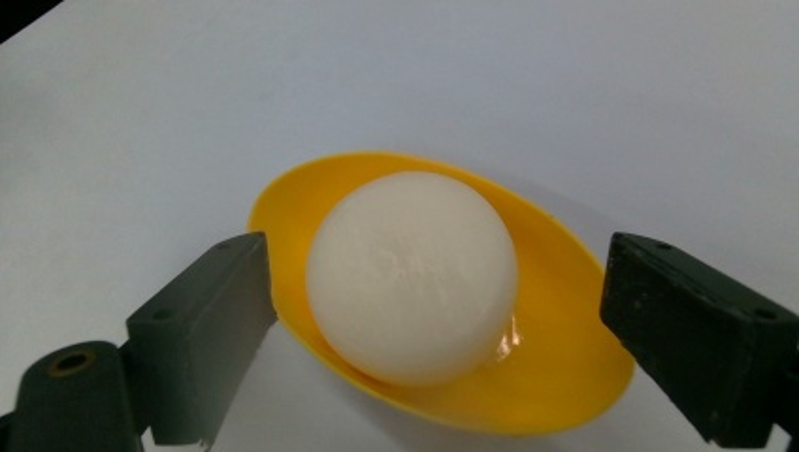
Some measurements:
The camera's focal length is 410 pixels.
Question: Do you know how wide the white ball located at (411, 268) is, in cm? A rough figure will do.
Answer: 6

